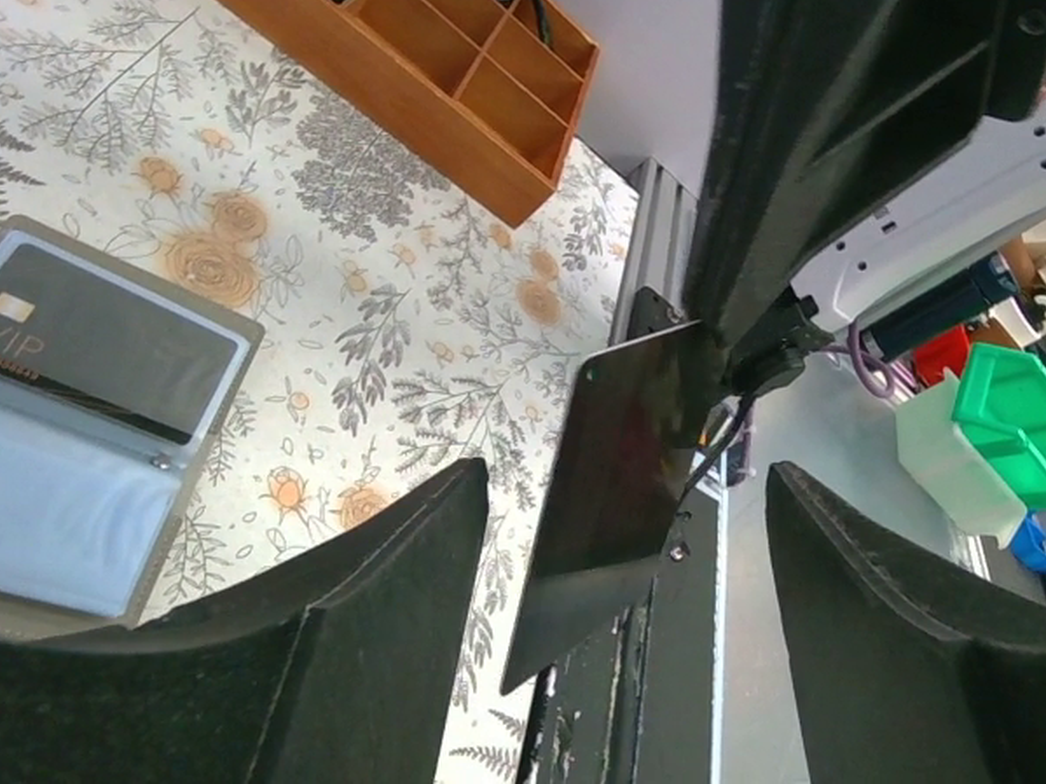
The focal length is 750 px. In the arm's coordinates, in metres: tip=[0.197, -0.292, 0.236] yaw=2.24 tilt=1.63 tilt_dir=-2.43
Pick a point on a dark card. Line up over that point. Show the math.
Dark card: at (55, 329)
Where the gripper would land: (626, 467)
Error right in the image ≈ -0.117 m
Error up in the image ≈ 0.122 m
Image right, in the arm's axes = (cos(yaw), sin(yaw)) = (cos(2.24), sin(2.24)) = (-0.620, 0.784)
Image up, in the arm's axes = (-sin(yaw), cos(yaw)) = (-0.784, -0.620)
Move = error right · image right + error up · image up = -0.117 · (-0.620, 0.784) + 0.122 · (-0.784, -0.620) = (-0.023, -0.167) m
New position = tip + move = (0.197, -0.292) + (-0.023, -0.167) = (0.174, -0.459) m
Length of the move = √((-0.023)² + (-0.167)²) = 0.169 m
Lined up before moving (within 0.02 m)? 0.169 ≥ 0.02, so no
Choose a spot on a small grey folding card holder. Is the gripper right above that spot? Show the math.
Small grey folding card holder: at (70, 372)
Where the gripper would land: (626, 467)
Error right in the image ≈ -0.104 m
Error up in the image ≈ 0.108 m
Image right, in the arm's axes = (cos(yaw), sin(yaw)) = (cos(2.24), sin(2.24)) = (-0.620, 0.784)
Image up, in the arm's axes = (-sin(yaw), cos(yaw)) = (-0.784, -0.620)
Move = error right · image right + error up · image up = -0.104 · (-0.620, 0.784) + 0.108 · (-0.784, -0.620) = (-0.020, -0.148) m
New position = tip + move = (0.197, -0.292) + (-0.020, -0.148) = (0.177, -0.440) m
Length of the move = √((-0.020)² + (-0.148)²) = 0.149 m
Lined up (within 0.02 m)? 0.149 ≥ 0.02, so no
